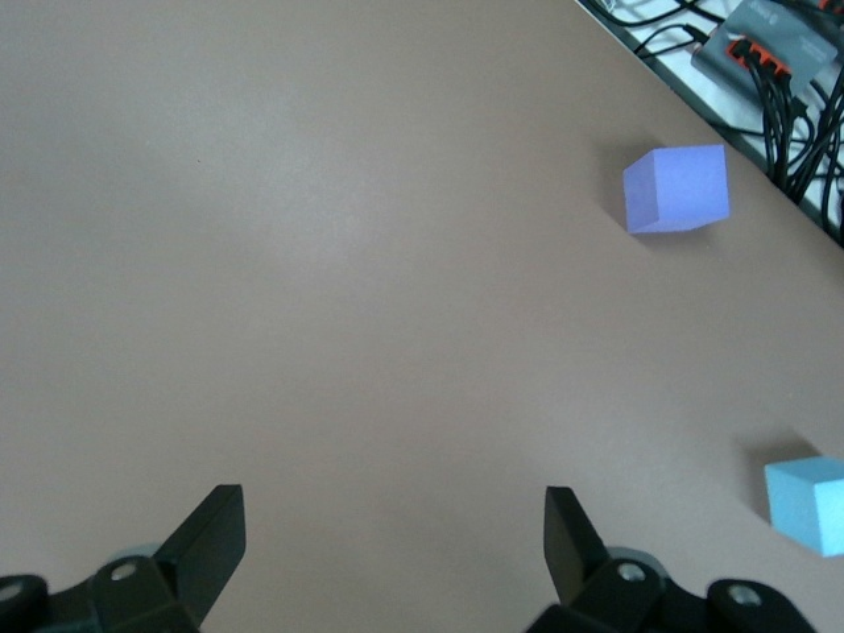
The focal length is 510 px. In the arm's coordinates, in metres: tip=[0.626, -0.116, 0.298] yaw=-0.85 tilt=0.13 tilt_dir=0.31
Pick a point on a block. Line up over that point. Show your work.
Block: pixel (675, 185)
Going straight down, the gripper lands at: (399, 399)
Gap right in the image ~ 0.229 m
Gap up in the image ~ 0.178 m
Image right, in the arm's axes = (cos(yaw), sin(yaw)) = (cos(-0.85), sin(-0.85)) = (0.660, -0.751)
Image up, in the arm's axes = (-sin(yaw), cos(yaw)) = (0.751, 0.660)
Move = gap right * image right + gap up * image up = 0.229 * (0.660, -0.751) + 0.178 * (0.751, 0.660) = (0.285, -0.054) m
Goal = tip + move = (0.626, -0.116) + (0.285, -0.054) = (0.911, -0.170) m
Distance to move = sqrt(0.285**2 + (-0.054)**2) = 0.290 m
Lined up before moving (within 0.02 m)? 0.290 >= 0.02, so no
